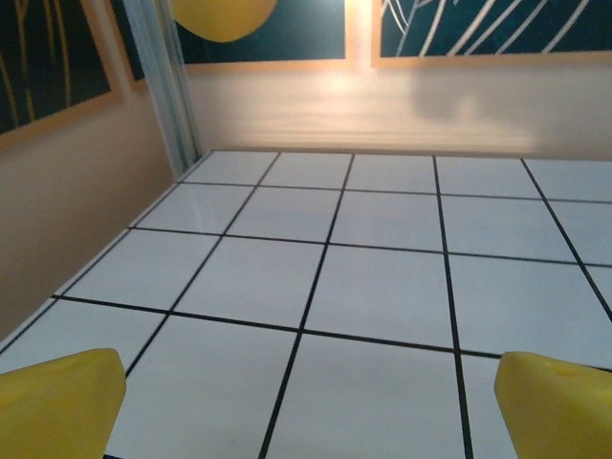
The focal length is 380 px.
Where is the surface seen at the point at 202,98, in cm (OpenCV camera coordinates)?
(-14.2, -18.5, 52.5)

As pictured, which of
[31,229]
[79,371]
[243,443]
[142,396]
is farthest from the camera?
[31,229]

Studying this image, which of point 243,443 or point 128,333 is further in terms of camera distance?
point 128,333

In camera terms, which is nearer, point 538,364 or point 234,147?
point 538,364

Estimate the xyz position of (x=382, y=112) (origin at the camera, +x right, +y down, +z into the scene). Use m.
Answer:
(0.100, -0.151, 0.479)

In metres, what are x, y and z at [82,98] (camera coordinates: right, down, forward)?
(-0.229, -0.137, 0.388)

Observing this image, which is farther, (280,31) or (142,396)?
(280,31)

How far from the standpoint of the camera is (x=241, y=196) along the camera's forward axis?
420 mm

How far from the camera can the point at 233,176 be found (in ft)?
1.522

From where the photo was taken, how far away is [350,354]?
237mm

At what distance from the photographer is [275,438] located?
196 millimetres

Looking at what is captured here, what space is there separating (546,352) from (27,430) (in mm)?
257

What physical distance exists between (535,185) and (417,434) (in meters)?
0.311

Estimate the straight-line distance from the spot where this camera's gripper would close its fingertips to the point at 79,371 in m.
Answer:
0.051

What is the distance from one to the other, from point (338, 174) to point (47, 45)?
0.314m

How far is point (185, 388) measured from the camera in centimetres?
22.4

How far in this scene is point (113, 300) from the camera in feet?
0.961

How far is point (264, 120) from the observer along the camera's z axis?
20.50 inches

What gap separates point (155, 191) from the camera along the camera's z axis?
495 mm

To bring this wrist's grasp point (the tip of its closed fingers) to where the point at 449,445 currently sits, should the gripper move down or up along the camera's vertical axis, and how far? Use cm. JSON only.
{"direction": "down", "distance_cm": 7.2}

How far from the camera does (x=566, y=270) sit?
0.935 feet

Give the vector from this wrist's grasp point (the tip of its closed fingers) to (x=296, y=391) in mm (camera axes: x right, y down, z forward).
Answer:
(-6, 58, 124)

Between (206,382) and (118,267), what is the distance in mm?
156

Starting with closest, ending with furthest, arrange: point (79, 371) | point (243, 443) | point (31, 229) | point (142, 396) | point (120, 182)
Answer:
point (79, 371) < point (243, 443) < point (142, 396) < point (31, 229) < point (120, 182)

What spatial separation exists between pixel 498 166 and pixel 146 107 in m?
0.439

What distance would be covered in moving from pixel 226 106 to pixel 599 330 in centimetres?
47.4

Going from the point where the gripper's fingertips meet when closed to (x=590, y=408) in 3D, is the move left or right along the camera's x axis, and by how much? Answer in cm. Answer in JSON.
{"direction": "right", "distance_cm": 4.9}
